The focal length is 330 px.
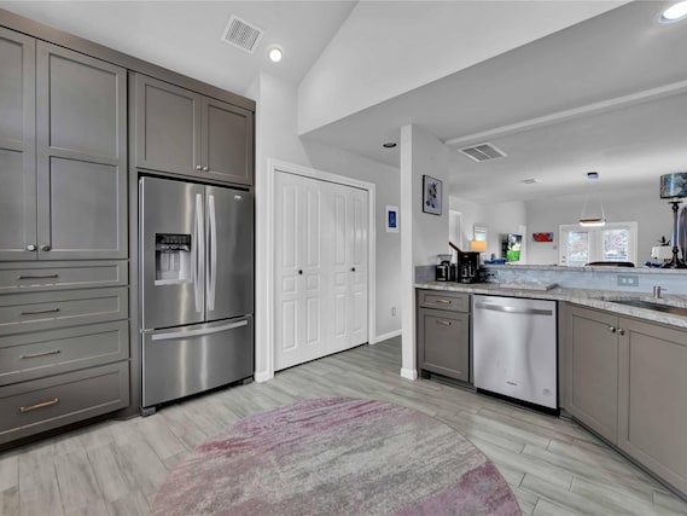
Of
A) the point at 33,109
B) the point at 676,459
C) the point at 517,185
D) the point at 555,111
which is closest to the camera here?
the point at 676,459

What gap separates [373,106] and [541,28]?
1290 millimetres

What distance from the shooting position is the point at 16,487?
172cm

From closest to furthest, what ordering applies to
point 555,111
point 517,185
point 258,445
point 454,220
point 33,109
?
point 258,445 → point 33,109 → point 555,111 → point 517,185 → point 454,220

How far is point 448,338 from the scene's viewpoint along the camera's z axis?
302 cm

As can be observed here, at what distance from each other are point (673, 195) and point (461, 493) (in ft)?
9.61

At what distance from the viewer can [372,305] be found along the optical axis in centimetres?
438

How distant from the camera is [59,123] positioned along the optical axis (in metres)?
2.15

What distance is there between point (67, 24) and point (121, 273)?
188 cm

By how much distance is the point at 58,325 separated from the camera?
2.14m

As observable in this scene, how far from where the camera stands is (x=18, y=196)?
201 cm

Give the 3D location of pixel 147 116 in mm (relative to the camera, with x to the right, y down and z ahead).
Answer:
(-1517, -1095, 2508)

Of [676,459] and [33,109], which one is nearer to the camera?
[676,459]

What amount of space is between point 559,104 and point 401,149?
1346 millimetres

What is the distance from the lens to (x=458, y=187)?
20.6 ft

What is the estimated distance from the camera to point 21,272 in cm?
202

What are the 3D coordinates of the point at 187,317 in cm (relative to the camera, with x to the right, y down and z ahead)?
(-129, 49, 268)

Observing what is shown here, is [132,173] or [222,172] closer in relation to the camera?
[132,173]

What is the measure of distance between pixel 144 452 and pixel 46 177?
73.8 inches

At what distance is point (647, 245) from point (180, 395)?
8082mm

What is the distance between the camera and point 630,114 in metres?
3.00

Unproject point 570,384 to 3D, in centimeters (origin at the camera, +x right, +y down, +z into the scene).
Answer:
(163, 91, 236)

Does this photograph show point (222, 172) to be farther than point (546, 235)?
No
